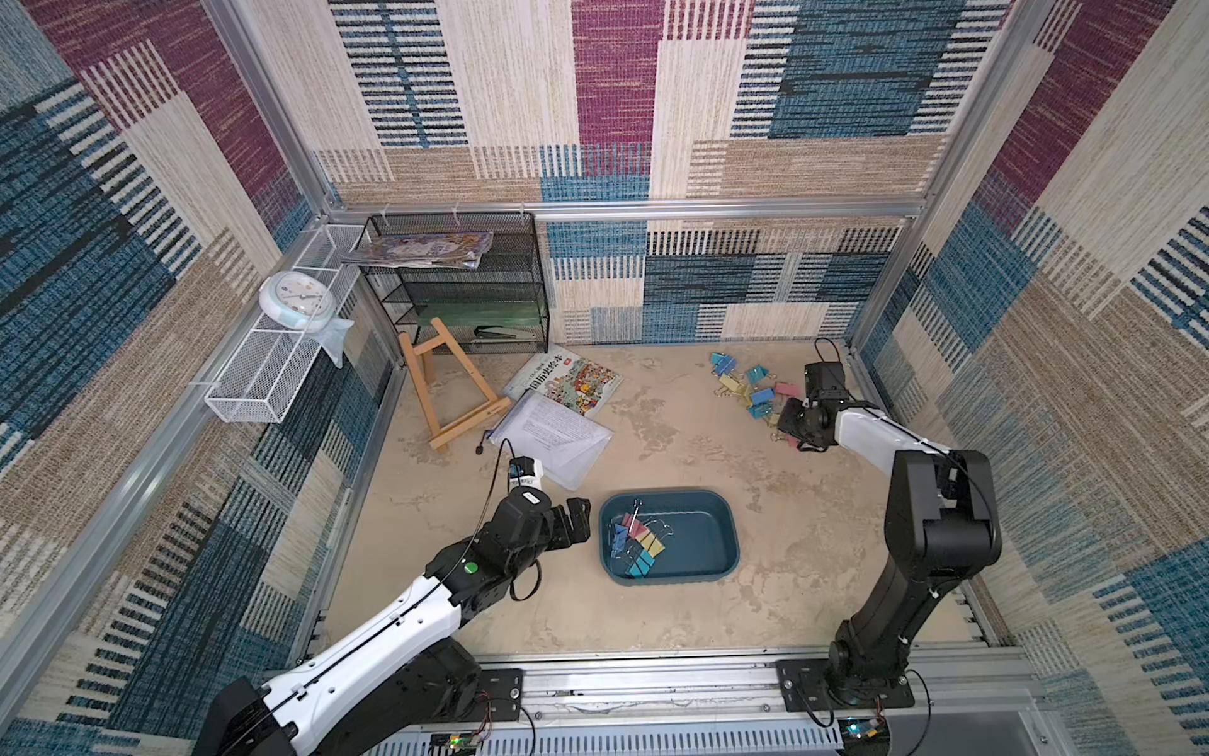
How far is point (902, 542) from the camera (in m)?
0.52
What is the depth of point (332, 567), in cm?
93.4
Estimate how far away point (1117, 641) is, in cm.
63.6
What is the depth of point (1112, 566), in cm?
63.7
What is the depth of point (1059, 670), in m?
0.72
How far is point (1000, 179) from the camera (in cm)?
79.8
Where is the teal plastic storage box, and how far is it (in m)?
(708, 552), 0.893 m
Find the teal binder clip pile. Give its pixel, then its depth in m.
(758, 372), 1.112 m
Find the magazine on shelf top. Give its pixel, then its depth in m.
(454, 250), 0.887 m
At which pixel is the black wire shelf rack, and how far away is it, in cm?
(503, 297), 113.9 cm
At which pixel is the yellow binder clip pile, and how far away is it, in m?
(730, 383), 1.140 m
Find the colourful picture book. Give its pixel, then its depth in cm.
(584, 384), 113.9 cm
